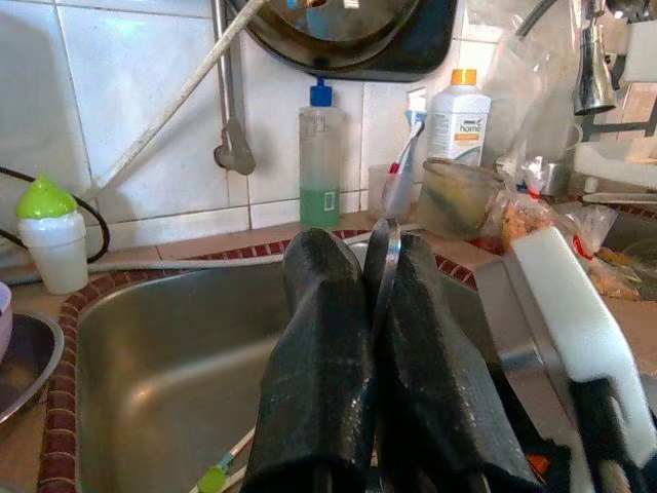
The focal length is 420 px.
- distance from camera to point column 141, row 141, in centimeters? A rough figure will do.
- 47 centimeters
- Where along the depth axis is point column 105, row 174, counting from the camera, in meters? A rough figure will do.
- 0.48 meters
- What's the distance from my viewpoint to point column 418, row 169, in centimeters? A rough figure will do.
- 62 centimeters
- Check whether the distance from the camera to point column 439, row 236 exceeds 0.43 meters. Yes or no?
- Yes
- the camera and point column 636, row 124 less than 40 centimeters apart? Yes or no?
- No
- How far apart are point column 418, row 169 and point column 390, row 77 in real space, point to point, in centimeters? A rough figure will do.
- 15 centimeters
